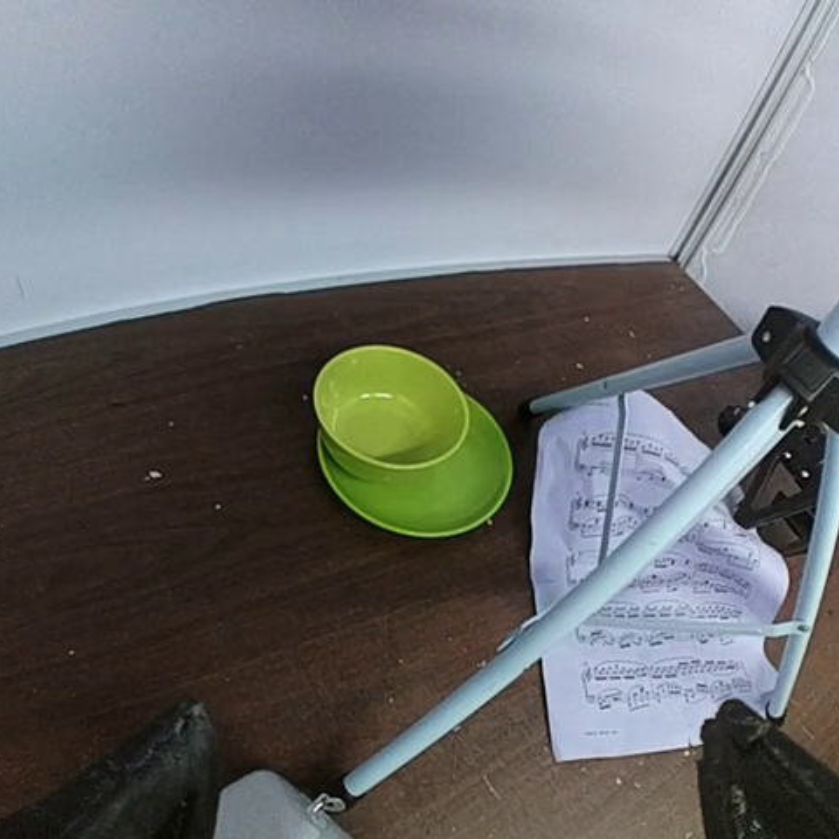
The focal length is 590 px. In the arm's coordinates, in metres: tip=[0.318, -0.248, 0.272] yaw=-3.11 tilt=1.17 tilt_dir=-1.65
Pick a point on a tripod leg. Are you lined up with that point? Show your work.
Tripod leg: pixel (759, 432)
Going straight down, the gripper lands at: (340, 828)
Offset right in the picture ≈ 0.118 m
Offset up in the picture ≈ 0.112 m
Picture right, in the arm's axes = (cos(yaw), sin(yaw)) = (cos(-3.11), sin(-3.11)) = (-1.000, -0.032)
Picture up, in the arm's axes = (-sin(yaw), cos(yaw)) = (0.032, -1.000)
Move = offset right · picture right + offset up · picture up = 0.118 · (-1.000, -0.032) + 0.112 · (0.032, -1.000) = (-0.114, -0.116) m
Target = tip + move = (0.318, -0.248) + (-0.114, -0.116) = (0.204, -0.364) m
Length of the move = √((-0.114)² + (-0.116)²) = 0.163 m
Lined up (within 0.02 m)? 0.163 ≥ 0.02, so no
